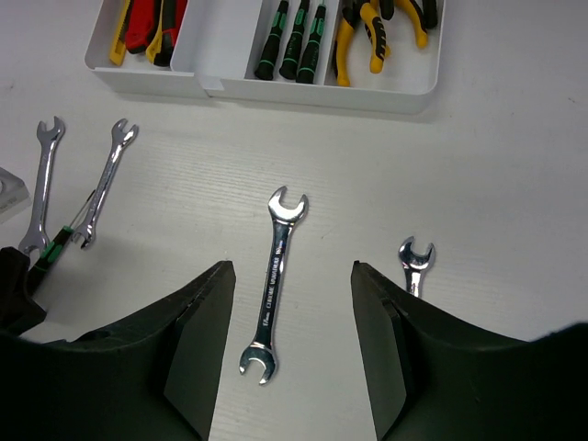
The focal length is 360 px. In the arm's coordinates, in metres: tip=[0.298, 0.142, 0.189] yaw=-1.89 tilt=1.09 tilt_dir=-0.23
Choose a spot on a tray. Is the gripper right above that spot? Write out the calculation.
Tray: at (313, 92)
Going straight down, the gripper lands at: (327, 288)
Offset right in the picture ≈ -0.006 m
Offset up in the picture ≈ 0.185 m
Picture right, in the arm's axes = (cos(yaw), sin(yaw)) = (cos(-1.89), sin(-1.89)) = (-0.314, -0.949)
Picture up, in the arm's axes = (-sin(yaw), cos(yaw)) = (0.949, -0.314)
Move = offset right × picture right + offset up × picture up = -0.006 × (-0.314, -0.949) + 0.185 × (0.949, -0.314) = (0.177, -0.052) m
Target = tip + move = (0.298, 0.142) + (0.177, -0.052) = (0.475, 0.090) m
Length of the move = √(0.177² + (-0.052)²) = 0.184 m
Lined up (within 0.02 m)? 0.184 ≥ 0.02, so no
